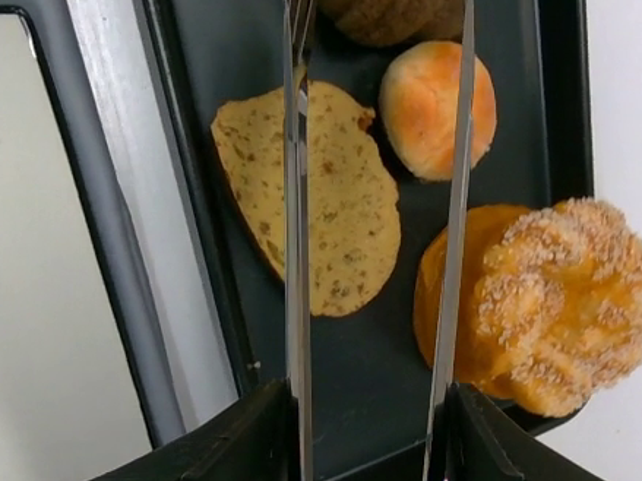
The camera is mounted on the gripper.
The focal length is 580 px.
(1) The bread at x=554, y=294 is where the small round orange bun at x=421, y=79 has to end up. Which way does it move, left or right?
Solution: right
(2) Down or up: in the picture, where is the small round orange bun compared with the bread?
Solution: up
